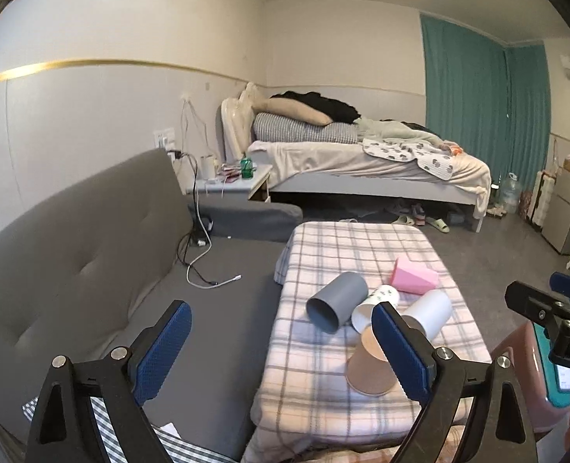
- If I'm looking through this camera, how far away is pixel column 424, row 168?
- 4.8 ft
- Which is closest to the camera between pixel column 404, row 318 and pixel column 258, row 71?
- pixel column 404, row 318
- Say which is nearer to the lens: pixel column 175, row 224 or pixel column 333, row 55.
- pixel column 175, row 224
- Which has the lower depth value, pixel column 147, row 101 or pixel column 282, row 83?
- pixel column 147, row 101
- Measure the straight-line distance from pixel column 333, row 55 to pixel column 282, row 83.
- 2.6 ft
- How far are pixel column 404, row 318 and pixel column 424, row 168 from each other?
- 5.0 ft
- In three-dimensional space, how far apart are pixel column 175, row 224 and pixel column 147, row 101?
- 2.0 ft
